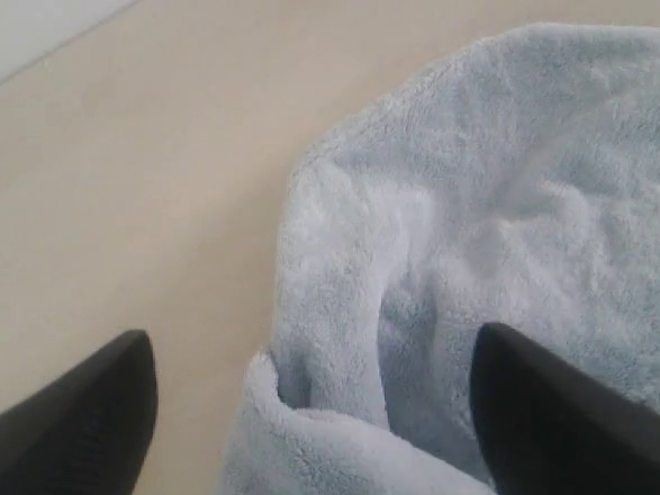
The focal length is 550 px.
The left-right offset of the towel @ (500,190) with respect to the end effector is 9 cm right.
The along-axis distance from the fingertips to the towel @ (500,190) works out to 16 cm.
